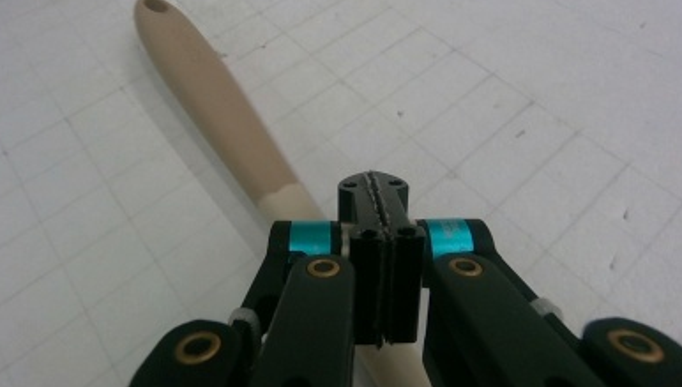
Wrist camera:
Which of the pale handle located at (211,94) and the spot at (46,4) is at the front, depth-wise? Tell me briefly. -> the pale handle located at (211,94)
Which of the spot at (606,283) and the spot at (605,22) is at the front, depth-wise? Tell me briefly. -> the spot at (606,283)
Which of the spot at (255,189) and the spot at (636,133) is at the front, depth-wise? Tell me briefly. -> the spot at (255,189)
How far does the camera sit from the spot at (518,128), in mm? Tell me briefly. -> 141 millimetres.
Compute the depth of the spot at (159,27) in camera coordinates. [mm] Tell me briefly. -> 153 millimetres or so.
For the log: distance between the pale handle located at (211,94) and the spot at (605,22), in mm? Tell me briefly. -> Roughly 169 millimetres.
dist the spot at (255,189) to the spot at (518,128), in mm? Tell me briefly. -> About 97 millimetres apart.
